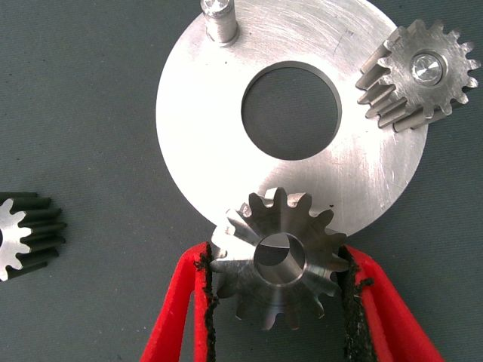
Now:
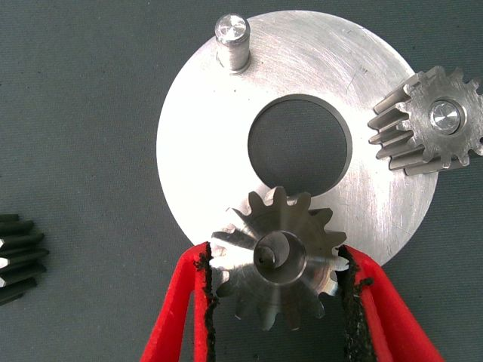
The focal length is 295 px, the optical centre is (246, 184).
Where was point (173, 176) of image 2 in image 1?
[173, 148]
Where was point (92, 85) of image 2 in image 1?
[93, 68]
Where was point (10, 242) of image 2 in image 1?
[32, 215]
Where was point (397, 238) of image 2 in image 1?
[389, 193]
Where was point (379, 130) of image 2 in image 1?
[366, 89]
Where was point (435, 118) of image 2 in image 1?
[416, 71]
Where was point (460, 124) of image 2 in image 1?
[442, 74]
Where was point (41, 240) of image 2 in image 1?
[59, 215]
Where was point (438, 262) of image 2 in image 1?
[431, 215]
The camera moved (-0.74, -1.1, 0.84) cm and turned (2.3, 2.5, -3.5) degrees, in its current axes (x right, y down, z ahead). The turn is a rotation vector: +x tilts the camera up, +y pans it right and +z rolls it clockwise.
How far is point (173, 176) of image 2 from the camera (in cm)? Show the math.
Match in image 1: (173, 148)
Lens distortion: small
Without the rotation = (173, 148) rotated by (-2.3, -2.5, 3.5) degrees = (162, 155)
Parallax in y = 155 - 176 = -21 px
Pixels from centre = 155 - 184 = -29 px
Depth = (focal length · move down - pixels from centre · move ahead) / parallax = (295 · (-1.1) - (-29) · 0.84) / (-21) = (-324.5 - (-24.36)) / (-21) = -300.14 / (-21) = 14.3 cm
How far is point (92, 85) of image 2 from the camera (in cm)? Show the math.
Match in image 1: (93, 68)
Lens distortion: small
Without the rotation = (93, 68) rotated by (-2.3, -2.5, 3.5) degrees = (86, 69)
Parallax in y = 69 - 85 = -16 px
Pixels from centre = 69 - 184 = -115 px
Depth = (focal length · move down - pixels from centre · move ahead) / parallax = (295 · (-1.1) - (-115) · 0.84) / (-16) = (-324.5 - (-96.6)) / (-16) = -227.9 / (-16) = 14.2 cm
